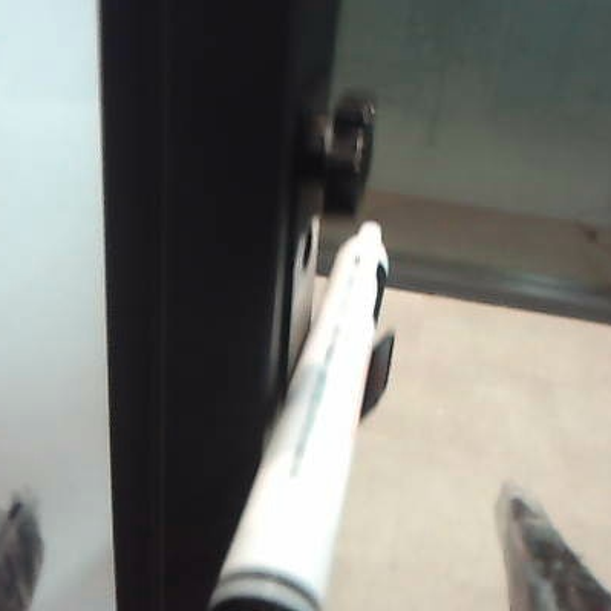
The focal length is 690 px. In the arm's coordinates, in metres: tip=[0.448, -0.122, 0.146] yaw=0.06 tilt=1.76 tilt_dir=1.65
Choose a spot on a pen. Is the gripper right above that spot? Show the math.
Pen: at (319, 429)
Going straight down, the gripper lands at: (267, 533)
Gap right in the image ≈ 0.005 m
Gap up in the image ≈ 0.023 m
Image right, in the arm's axes = (cos(yaw), sin(yaw)) = (cos(0.06), sin(0.06)) = (0.998, 0.060)
Image up, in the arm's axes = (-sin(yaw), cos(yaw)) = (-0.060, 0.998)
Move = gap right · image right + gap up · image up = 0.005 · (0.998, 0.060) + 0.023 · (-0.060, 0.998) = (0.004, 0.023) m
Goal = tip + move = (0.448, -0.122) + (0.004, 0.023) = (0.452, -0.099) m
Distance to move = √(0.004² + 0.023²) = 0.023 m
Lined up (within 0.02 m)? 0.023 ≥ 0.02, so no
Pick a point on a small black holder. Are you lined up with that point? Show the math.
Small black holder: at (375, 369)
Going straight down, the gripper lands at: (267, 533)
Gap right in the image ≈ 0.017 m
Gap up in the image ≈ 0.054 m
Image right, in the arm's axes = (cos(yaw), sin(yaw)) = (cos(0.06), sin(0.06)) = (0.998, 0.060)
Image up, in the arm's axes = (-sin(yaw), cos(yaw)) = (-0.060, 0.998)
Move = gap right · image right + gap up · image up = 0.017 · (0.998, 0.060) + 0.054 · (-0.060, 0.998) = (0.014, 0.055) m
Goal = tip + move = (0.448, -0.122) + (0.014, 0.055) = (0.462, -0.067) m
Distance to move = √(0.014² + 0.055²) = 0.057 m
Lined up (within 0.02 m)? 0.057 ≥ 0.02, so no
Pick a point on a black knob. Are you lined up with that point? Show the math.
Black knob: at (342, 152)
Going straight down, the gripper lands at: (267, 533)
Gap right in the image ≈ 0.004 m
Gap up in the image ≈ 0.037 m
Image right, in the arm's axes = (cos(yaw), sin(yaw)) = (cos(0.06), sin(0.06)) = (0.998, 0.060)
Image up, in the arm's axes = (-sin(yaw), cos(yaw)) = (-0.060, 0.998)
Move = gap right · image right + gap up · image up = 0.004 · (0.998, 0.060) + 0.037 · (-0.060, 0.998) = (0.002, 0.037) m
Goal = tip + move = (0.448, -0.122) + (0.002, 0.037) = (0.450, -0.085) m
Distance to move = √(0.002² + 0.037²) = 0.037 m
Lined up (within 0.02 m)? 0.037 ≥ 0.02, so no
